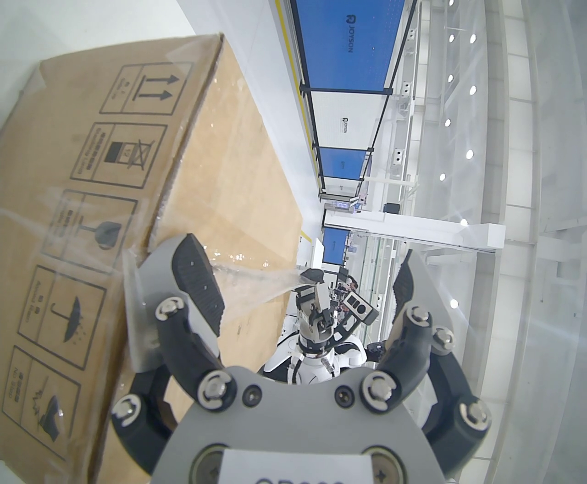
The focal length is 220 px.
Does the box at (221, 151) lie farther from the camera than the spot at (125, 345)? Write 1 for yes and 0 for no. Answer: 1
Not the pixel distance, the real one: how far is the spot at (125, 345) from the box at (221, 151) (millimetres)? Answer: Just about 107 mm.
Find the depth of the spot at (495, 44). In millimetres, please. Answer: I'd say 4095 mm.
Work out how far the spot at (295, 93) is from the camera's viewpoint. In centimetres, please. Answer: 264.4 cm or so.
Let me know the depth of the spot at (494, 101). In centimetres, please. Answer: I'd estimate 426.2 cm.
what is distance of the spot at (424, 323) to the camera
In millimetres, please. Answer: Depth: 77 mm.
